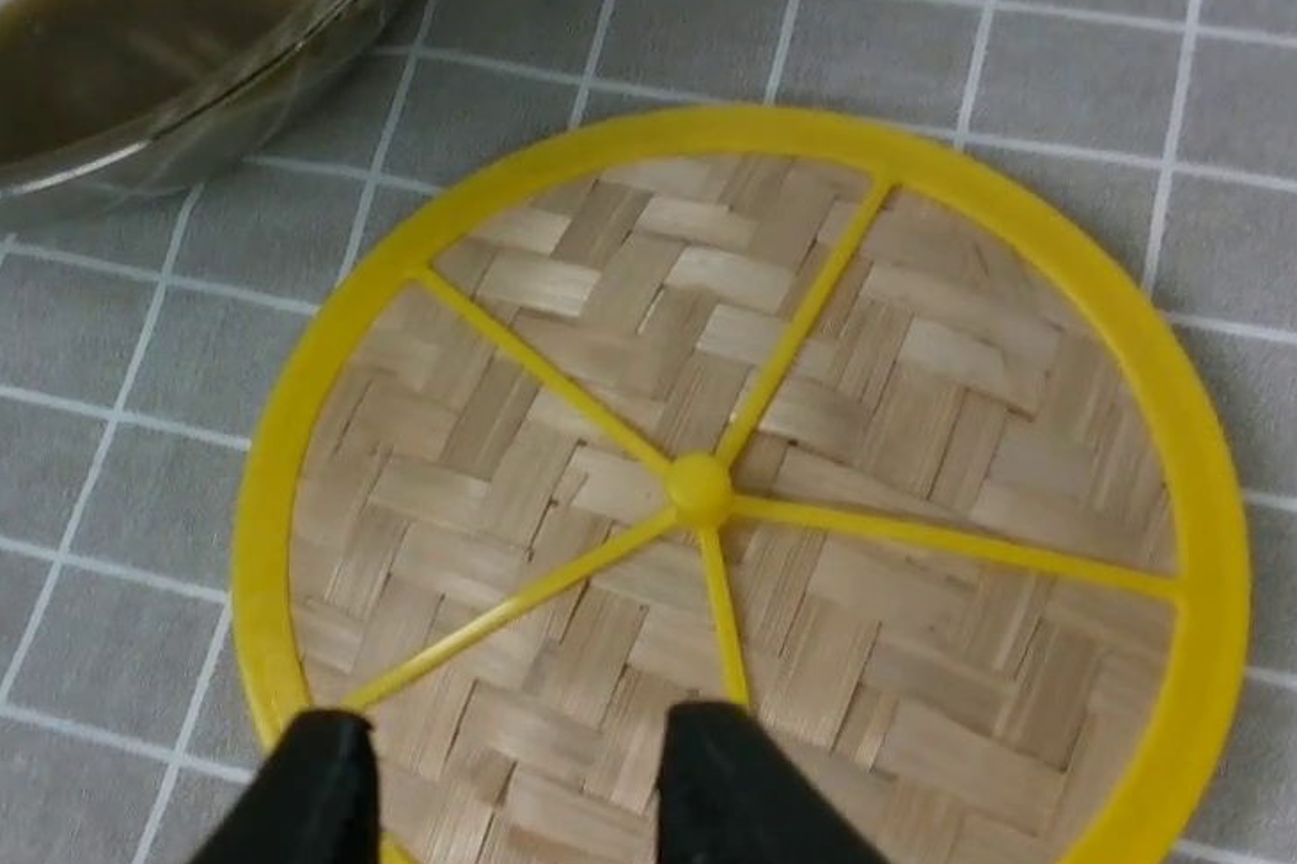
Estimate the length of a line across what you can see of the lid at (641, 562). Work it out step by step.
Actual size ≈ 22.5 cm
Edge pixels: (234, 596), (1242, 513)
Apparent size = √((1242 − 234)² + (596 − 513)²) = 1011 px
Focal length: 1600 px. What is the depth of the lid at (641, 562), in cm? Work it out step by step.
Depth = focal length × actual size / apparent size = 1600 × 22.5 / 1011 = 35.6 cm
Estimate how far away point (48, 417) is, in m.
0.436
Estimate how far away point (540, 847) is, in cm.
34.1
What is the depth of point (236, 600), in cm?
38.2
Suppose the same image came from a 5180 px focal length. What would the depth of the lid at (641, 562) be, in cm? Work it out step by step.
Depth = focal length × actual size / apparent size = 5180 × 22.5 / 1011 = 115.3 cm
